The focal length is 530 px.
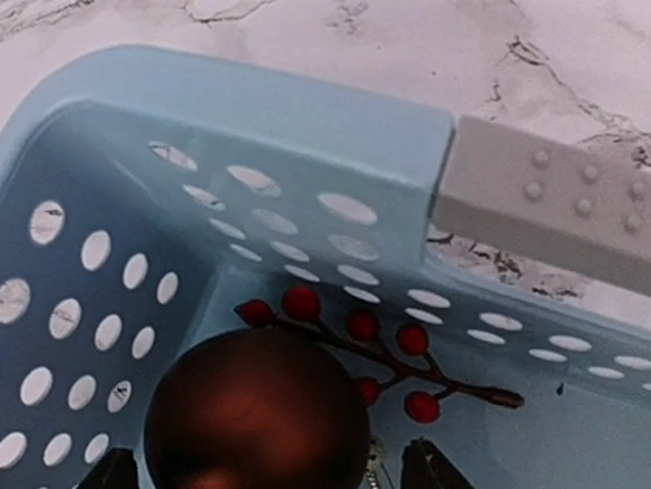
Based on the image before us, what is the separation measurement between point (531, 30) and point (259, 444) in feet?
0.488

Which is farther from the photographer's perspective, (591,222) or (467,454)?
(467,454)

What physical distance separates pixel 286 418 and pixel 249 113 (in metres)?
0.058

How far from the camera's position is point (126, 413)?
0.124m

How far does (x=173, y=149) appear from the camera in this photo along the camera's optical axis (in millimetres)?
78

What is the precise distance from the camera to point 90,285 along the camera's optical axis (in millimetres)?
97

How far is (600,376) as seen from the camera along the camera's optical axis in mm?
111

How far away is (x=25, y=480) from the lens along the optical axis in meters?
0.093

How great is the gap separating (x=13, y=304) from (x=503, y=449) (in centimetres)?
11.6

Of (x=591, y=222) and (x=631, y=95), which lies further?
(x=631, y=95)

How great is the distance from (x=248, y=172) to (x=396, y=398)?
0.079 meters

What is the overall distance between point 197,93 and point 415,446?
7.3cm

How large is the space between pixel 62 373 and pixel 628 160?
160mm

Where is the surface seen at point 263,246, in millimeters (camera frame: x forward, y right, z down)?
(113, -13, 1)

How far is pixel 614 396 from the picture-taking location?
0.399 ft

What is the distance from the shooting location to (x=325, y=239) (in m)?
0.092

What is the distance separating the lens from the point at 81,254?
92 millimetres

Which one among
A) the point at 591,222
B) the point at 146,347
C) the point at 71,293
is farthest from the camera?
the point at 146,347

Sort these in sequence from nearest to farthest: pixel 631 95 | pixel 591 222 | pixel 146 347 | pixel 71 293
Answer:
1. pixel 591 222
2. pixel 71 293
3. pixel 146 347
4. pixel 631 95

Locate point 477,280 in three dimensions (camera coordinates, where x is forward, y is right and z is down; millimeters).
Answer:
(91, 26, 6)

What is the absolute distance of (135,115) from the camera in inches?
2.78

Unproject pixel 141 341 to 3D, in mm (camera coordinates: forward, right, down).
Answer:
(121, -44, 24)

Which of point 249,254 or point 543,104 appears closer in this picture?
point 249,254
